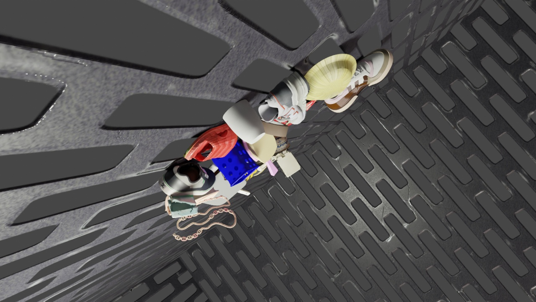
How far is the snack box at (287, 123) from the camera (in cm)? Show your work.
Edges: (284, 125), (315, 100)
Physical size parallel to the image plane ≈ 13.5 cm
Size in pixels = √((315 − 284)² + (125 − 100)²) = 40 px
Focal length ≈ 380 px
Distance = focal length × physical size ÷ size in pixels = 380 × 13.5 ÷ 40 = 128.2 cm
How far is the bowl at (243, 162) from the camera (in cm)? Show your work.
Edges: (224, 177), (250, 156)
Physical size parallel to the image plane ≈ 10.8 cm
Size in pixels = √((250 − 224)² + (177 − 156)²) = 33 px
Distance = focal length × physical size ÷ size in pixels = 380 × 10.8 ÷ 33 = 124.4 cm
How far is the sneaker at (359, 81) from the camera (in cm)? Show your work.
Edges: (327, 106), (391, 52)
Physical size parallel to the image plane ≈ 30.1 cm
Size in pixels = √((391 − 327)² + (106 − 52)²) = 84 px
Distance = focal length × physical size ÷ size in pixels = 380 × 30.1 ÷ 84 = 136.2 cm
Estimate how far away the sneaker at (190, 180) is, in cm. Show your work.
Edges: (159, 180), (215, 180)
Physical size parallel to the image plane ≈ 15.1 cm
Size in pixels = 215 − 159 = 56 px
Distance = focal length × physical size ÷ size in pixels = 380 × 15.1 ÷ 56 = 102.5 cm
